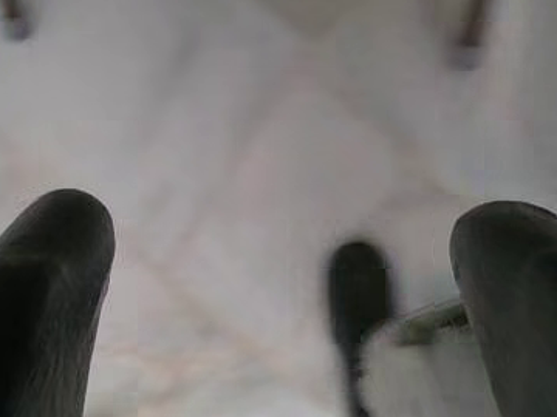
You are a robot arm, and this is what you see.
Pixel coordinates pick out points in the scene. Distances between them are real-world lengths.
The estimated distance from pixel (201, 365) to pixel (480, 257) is 574 mm.
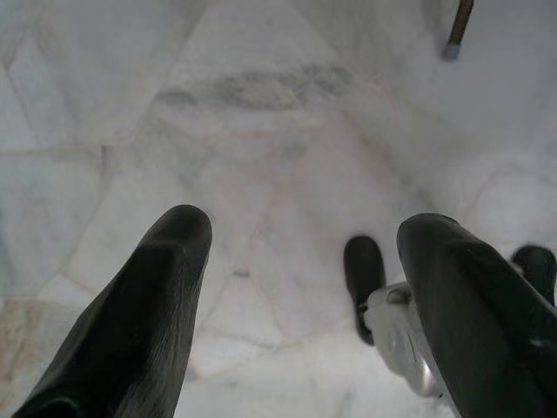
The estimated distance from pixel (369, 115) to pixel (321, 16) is 205 mm.
